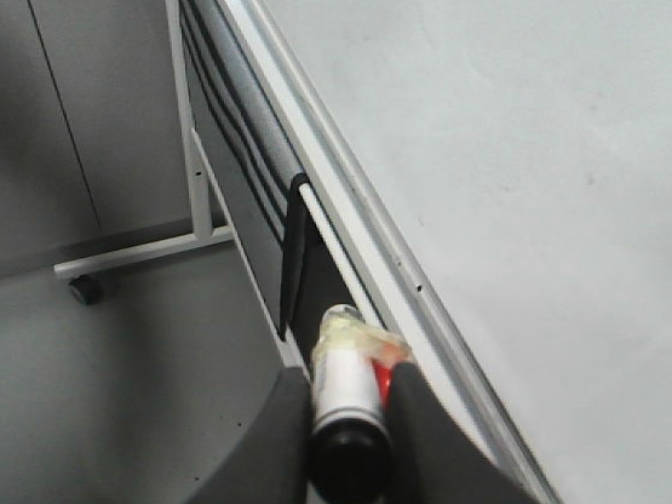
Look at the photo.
Tell me the distance between the camera and the point at (x=613, y=153). Measure in millimetres. No need to be exact.
Answer:
182 millimeters.
which of the point at (x=264, y=211) and the point at (x=625, y=142) does the camera see from farther away
Answer:
The point at (x=264, y=211).
Between the point at (x=135, y=63) and the point at (x=5, y=332), which is further from where the shot was taken?
Answer:
The point at (x=5, y=332).
How far back from the lens is the point at (x=183, y=417) in millimetres? No need to be exact.
Answer:
1106 millimeters.
